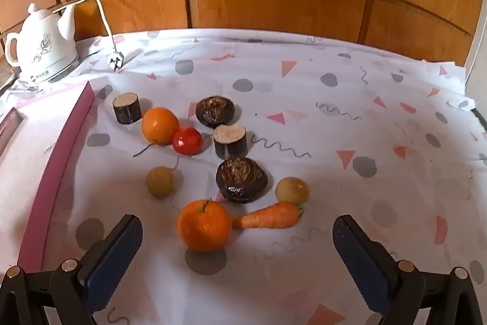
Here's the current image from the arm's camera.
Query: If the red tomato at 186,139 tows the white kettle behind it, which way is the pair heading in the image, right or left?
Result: Right
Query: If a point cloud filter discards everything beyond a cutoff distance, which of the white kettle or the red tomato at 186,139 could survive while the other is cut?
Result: The red tomato
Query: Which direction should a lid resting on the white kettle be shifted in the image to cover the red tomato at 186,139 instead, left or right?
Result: Right
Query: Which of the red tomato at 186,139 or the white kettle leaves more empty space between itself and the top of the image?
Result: The red tomato
